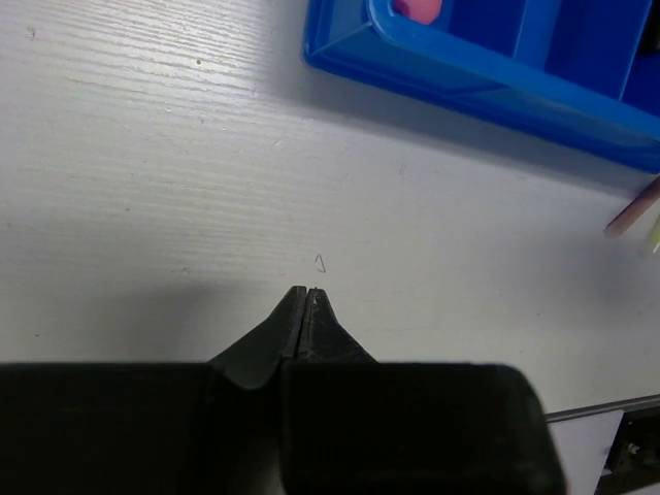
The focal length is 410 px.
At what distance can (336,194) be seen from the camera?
0.24 m

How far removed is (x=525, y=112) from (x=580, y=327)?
0.23m

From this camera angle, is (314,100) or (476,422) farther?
(314,100)

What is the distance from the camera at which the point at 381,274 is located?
0.27m

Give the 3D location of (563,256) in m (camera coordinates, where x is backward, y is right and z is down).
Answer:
(-0.331, 0.199, 0.004)

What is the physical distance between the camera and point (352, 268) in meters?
0.26

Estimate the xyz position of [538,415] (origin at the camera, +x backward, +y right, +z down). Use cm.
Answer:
(-3.2, 1.7, 1.3)

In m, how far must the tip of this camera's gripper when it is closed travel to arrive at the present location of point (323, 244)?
0.10

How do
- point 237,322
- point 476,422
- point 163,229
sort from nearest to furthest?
point 476,422 → point 163,229 → point 237,322

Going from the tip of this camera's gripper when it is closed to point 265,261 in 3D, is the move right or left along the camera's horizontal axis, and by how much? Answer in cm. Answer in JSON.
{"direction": "left", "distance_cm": 2.7}

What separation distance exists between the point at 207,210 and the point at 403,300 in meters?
0.14

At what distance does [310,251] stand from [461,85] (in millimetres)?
121

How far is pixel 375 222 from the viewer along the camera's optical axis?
0.26 meters

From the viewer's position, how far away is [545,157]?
0.975 ft

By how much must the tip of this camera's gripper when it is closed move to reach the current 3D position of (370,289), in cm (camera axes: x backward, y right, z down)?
(-11.8, 3.7, 0.8)

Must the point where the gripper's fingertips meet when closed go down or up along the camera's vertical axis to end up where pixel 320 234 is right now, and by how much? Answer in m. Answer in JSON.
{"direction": "up", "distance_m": 0.027}

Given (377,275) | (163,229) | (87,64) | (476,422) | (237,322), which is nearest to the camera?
(476,422)

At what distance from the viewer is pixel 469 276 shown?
297 millimetres

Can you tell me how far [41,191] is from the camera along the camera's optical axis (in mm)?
185

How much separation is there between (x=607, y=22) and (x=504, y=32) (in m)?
0.09

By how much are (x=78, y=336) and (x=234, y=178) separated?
0.11 m

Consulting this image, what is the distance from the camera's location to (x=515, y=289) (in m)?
0.32

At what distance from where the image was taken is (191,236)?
8.49 inches

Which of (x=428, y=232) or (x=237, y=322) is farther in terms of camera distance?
(x=428, y=232)

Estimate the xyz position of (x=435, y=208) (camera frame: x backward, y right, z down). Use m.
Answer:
(-0.271, 0.076, -0.029)

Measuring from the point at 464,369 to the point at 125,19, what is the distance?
21.2 cm
